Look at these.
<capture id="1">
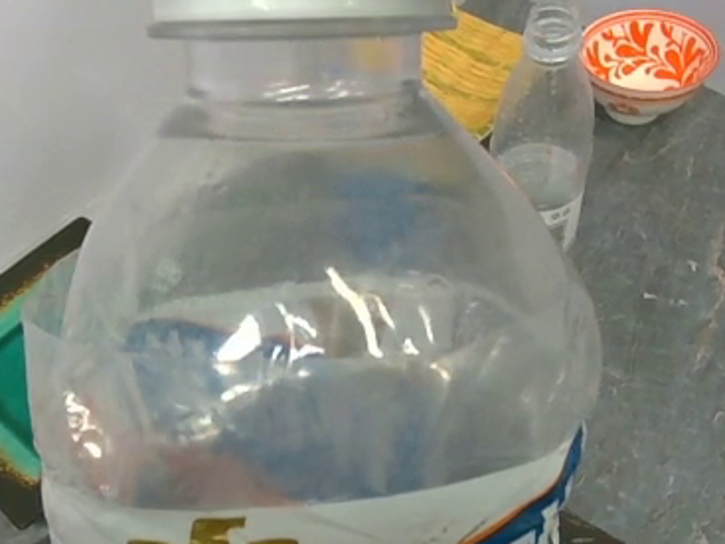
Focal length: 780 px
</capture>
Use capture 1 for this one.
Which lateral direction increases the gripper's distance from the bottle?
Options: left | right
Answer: left
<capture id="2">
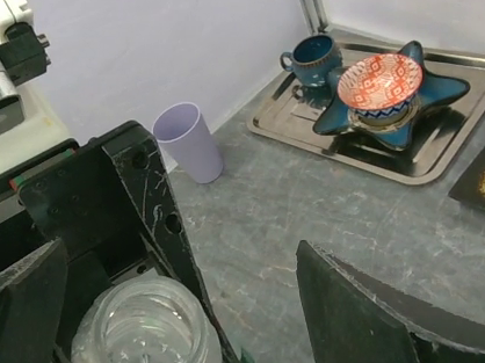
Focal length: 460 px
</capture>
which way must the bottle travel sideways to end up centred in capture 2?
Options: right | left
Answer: right
